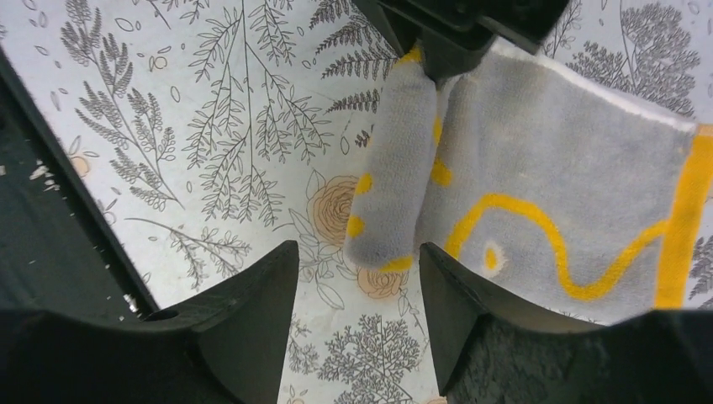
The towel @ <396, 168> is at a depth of 17.1 centimetres.
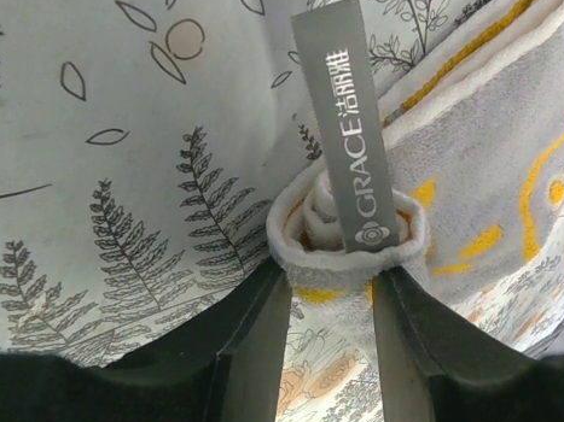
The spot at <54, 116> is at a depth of 8.5 centimetres.
